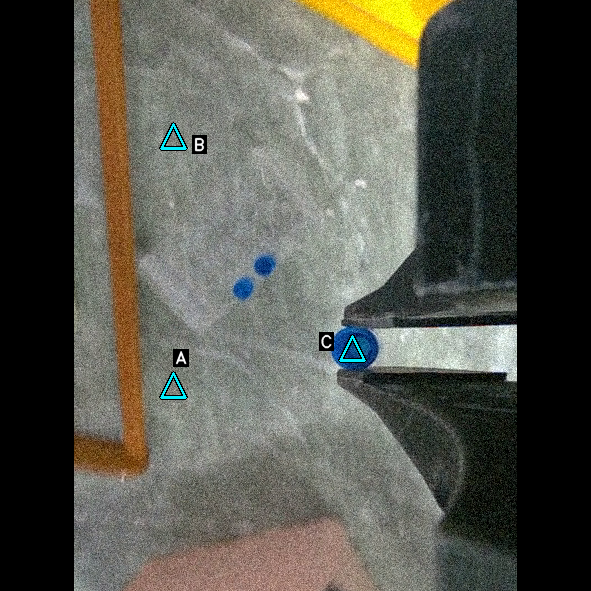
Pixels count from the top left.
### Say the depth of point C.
13.7cm, roughly.

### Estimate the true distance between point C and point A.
Roughly 35.3cm.

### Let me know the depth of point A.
45.7cm or so.

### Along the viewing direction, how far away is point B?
It's roughly 38.5cm from the lens.

